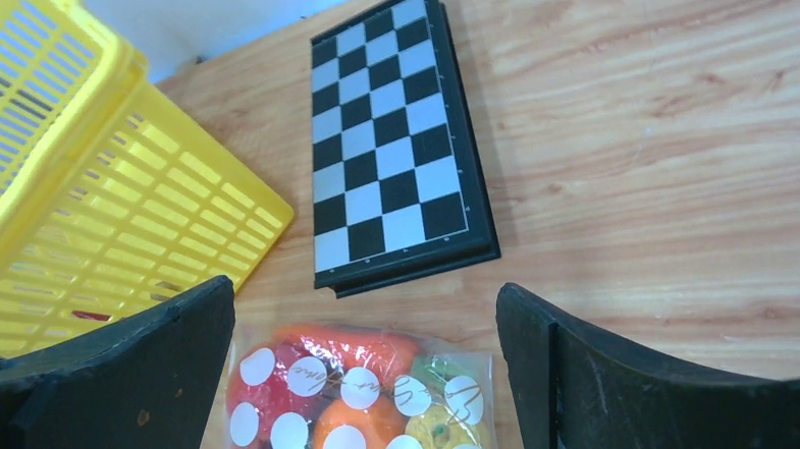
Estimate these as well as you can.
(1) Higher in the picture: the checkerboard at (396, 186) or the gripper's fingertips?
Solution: the checkerboard at (396, 186)
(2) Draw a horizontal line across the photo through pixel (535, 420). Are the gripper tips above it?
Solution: yes
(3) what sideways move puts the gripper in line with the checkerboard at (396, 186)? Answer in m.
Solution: 0.019 metres to the right
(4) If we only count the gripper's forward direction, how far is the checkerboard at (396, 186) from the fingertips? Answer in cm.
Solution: approx. 19.6 centimetres
